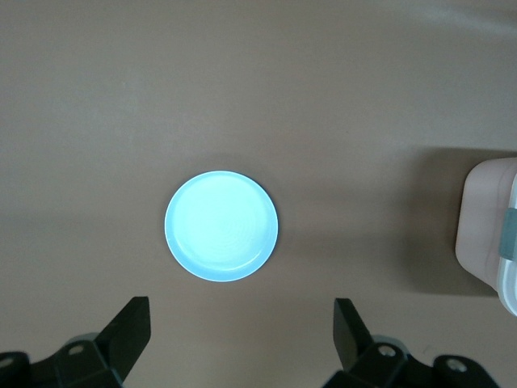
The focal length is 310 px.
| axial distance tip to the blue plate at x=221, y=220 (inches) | 14.4 |
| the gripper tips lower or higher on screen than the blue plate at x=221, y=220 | lower |
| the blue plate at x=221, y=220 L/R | left |
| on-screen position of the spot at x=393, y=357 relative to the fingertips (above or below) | below |
